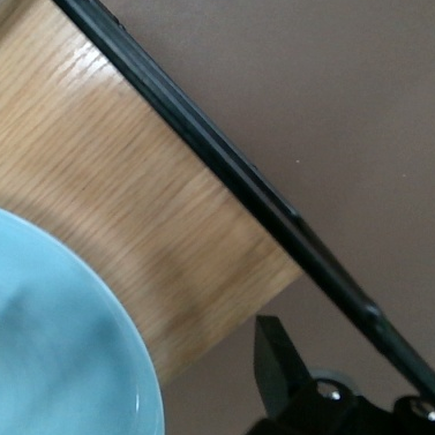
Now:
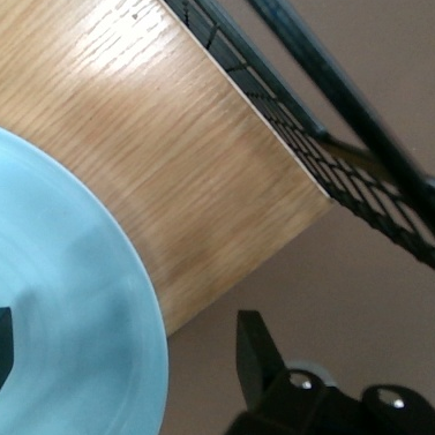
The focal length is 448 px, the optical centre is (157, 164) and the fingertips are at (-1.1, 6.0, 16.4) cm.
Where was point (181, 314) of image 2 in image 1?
[176, 366]
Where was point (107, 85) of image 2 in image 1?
[98, 157]
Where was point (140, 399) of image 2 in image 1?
out of view
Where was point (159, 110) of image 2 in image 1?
[148, 179]
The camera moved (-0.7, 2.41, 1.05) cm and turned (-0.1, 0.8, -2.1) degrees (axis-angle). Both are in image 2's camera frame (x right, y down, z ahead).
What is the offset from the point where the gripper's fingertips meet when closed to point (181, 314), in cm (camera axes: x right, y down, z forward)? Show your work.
In image 1: (176, 366)
Lens distortion: small
Without the rotation = (176, 366) rotated by (0.1, -0.8, 2.1) degrees = (162, 365)
Shift in y = 365 - 314 = 51 px
Pixels from centre = 365 - 164 = 201 px
Depth = (focal length * move down - pixels from centre * move ahead) / shift = (448 * 2.41 - 201 * 1.05) / 51 = (1079.68 - 211.05) / 51 = 868.63 / 51 = 17.0 cm
Right of the camera = (x - centre x) * depth / focal length = (181 - 157) * 17.0 / 448 = 0.9 cm
Down from the camera = (y - centre y) * depth / focal length = (314 - 164) * 17.0 / 448 = 5.7 cm
From the fingertips = (right, down, depth) - fingertips = (0.9, 5.7, 17.0) - (-1.1, 6.0, 16.4) = (2.0, -0.3, 0.6) cm
Between the fingers? maybe
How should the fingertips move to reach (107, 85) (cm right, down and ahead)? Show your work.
In image 1: (98, 157)
Lens distortion: small
Without the rotation = (98, 157) rotated by (0.1, -0.8, 2.1) degrees = (92, 154)
Shift in y = 154 - 85 = 69 px
Pixels from centre = 154 - 164 = -10 px
Depth = (focal length * move down - pixels from centre * move ahead) / shift = (448 * 2.41 - (-10) * 1.05) / 69 = (1079.68 - (-10.5)) / 69 = 1090.18 / 69 = 15.8 cm
Right of the camera = (x - centre x) * depth / focal length = (107 - 157) * 15.8 / 448 = -1.8 cm
Down from the camera = (y - centre y) * depth / focal length = (85 - 164) * 15.8 / 448 = -2.8 cm
From the fingertips = (right, down, depth) - fingertips = (-1.8, -2.8, 15.8) - (-1.1, 6.0, 16.4) = (-0.7, -8.8, -0.6) cm
Between the fingers? no
